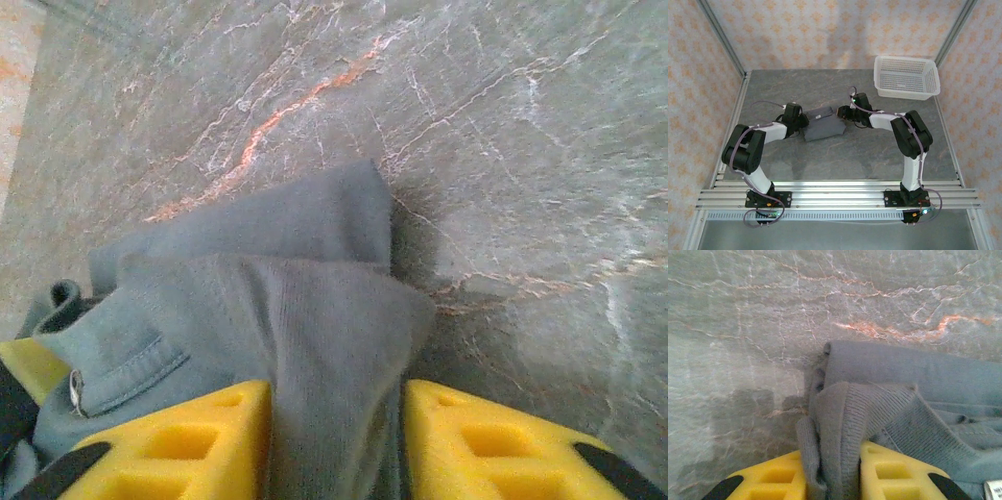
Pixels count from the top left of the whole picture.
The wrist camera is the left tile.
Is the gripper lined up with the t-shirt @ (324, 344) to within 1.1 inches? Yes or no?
yes
